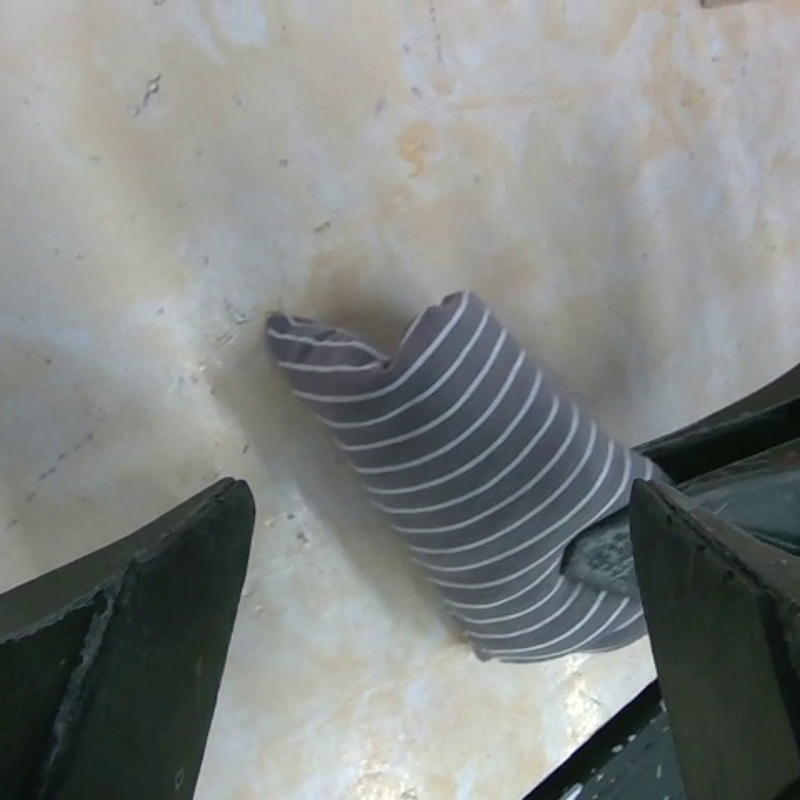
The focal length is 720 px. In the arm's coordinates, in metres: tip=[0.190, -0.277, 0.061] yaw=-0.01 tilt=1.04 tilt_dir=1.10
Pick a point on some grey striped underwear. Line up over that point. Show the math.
Grey striped underwear: pixel (470, 440)
Going straight down, the gripper lands at: (379, 484)
Error right in the picture ≈ 0.012 m
Error up in the picture ≈ 0.011 m
Picture right, in the arm's axes = (cos(yaw), sin(yaw)) = (cos(-0.01), sin(-0.01)) = (1.000, -0.010)
Picture up, in the arm's axes = (-sin(yaw), cos(yaw)) = (0.010, 1.000)
Move = error right · picture right + error up · picture up = 0.012 · (1.000, -0.010) + 0.011 · (0.010, 1.000) = (0.012, 0.011) m
Target = tip + move = (0.190, -0.277) + (0.012, 0.011) = (0.202, -0.266) m
Length of the move = √(0.012² + 0.011²) = 0.016 m
Lined up before the move (within 0.02 m)? 0.016 < 0.02, so yes
